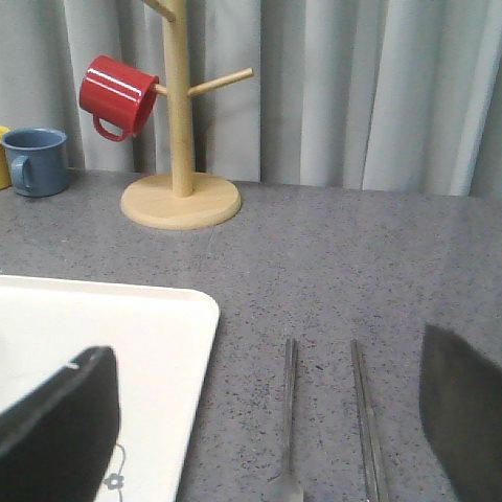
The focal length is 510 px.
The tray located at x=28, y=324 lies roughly 15 inches from the fingertips.
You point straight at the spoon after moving 0 inches right and 7 inches down.
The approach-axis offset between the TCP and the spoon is 6 inches.
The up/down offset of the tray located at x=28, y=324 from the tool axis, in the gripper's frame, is 6 inches down.
